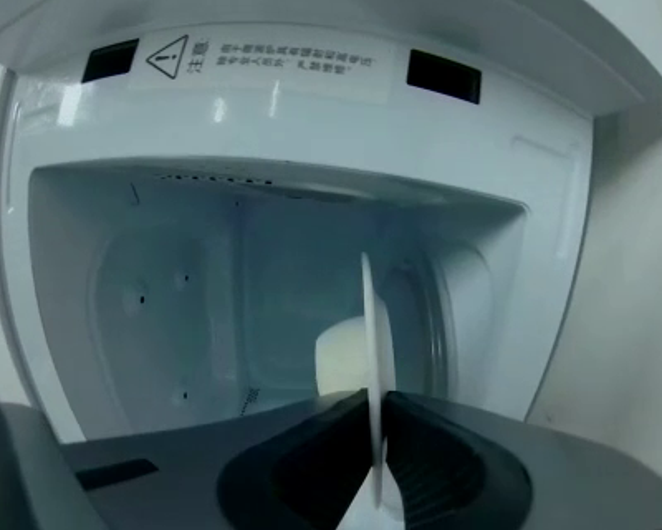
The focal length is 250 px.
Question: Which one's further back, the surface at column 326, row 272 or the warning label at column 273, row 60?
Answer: the surface at column 326, row 272

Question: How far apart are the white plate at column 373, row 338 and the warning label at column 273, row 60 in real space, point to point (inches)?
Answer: roughly 4.2 in

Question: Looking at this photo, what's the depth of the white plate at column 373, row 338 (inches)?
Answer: roughly 4.3 in

